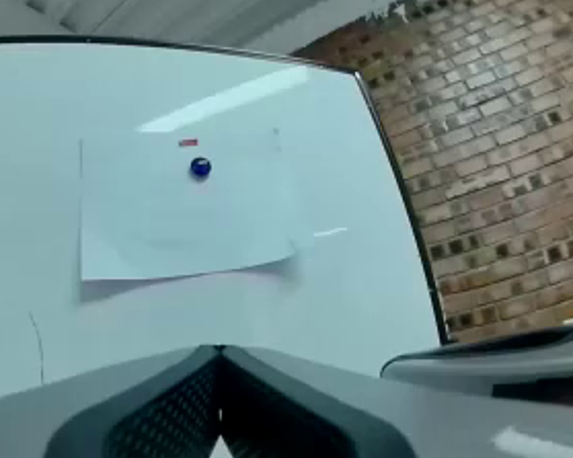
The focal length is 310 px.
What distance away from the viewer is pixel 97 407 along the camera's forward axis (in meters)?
0.058

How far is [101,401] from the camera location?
0.061 m

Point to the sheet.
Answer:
[185, 206]

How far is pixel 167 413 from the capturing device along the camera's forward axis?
7.2 centimetres

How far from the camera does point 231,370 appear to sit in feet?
0.316

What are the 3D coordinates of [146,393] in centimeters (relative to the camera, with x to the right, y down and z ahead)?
(-3.3, 4.2, 6.8)

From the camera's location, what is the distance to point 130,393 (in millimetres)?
67

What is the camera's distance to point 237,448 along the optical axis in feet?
0.318

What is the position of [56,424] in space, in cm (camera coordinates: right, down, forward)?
(-4.6, 4.4, 4.9)

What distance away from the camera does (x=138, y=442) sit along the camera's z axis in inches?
2.41

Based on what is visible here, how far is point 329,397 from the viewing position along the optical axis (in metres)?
0.077
